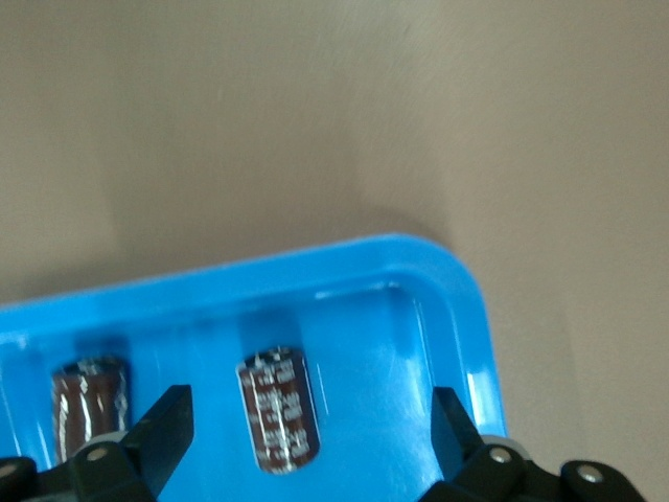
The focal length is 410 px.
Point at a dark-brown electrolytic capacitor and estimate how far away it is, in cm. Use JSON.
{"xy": [278, 411], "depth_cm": 16.3}
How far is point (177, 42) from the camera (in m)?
0.189
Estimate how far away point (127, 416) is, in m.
0.194
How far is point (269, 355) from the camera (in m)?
0.181
